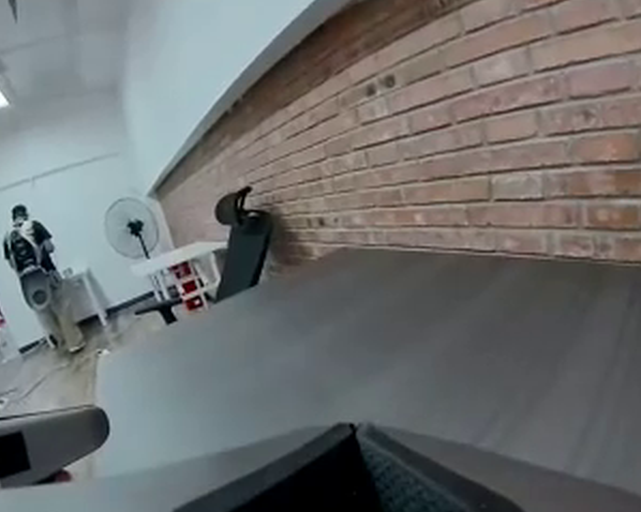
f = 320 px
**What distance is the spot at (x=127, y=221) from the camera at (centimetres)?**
roughly 409.3cm

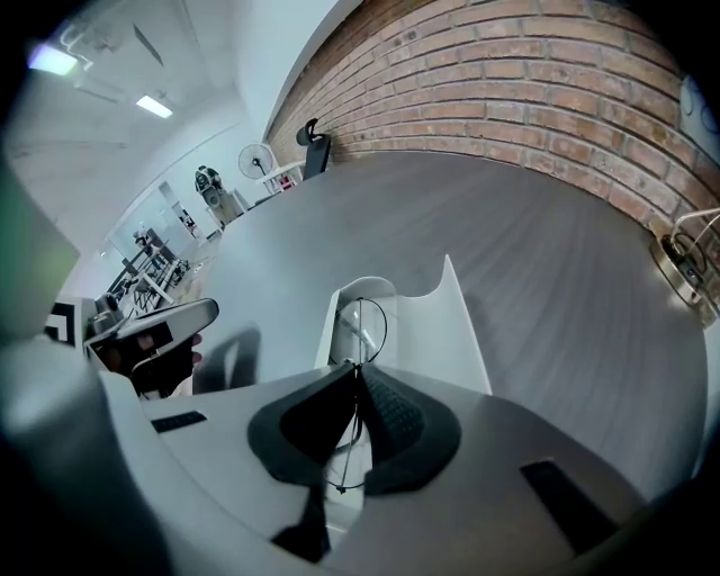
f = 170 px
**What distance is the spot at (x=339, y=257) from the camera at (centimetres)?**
roughly 22.0cm

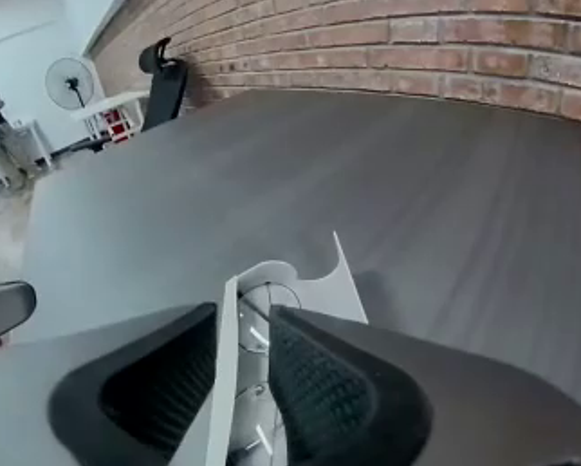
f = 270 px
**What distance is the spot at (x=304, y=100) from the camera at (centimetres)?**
roughly 67.4cm

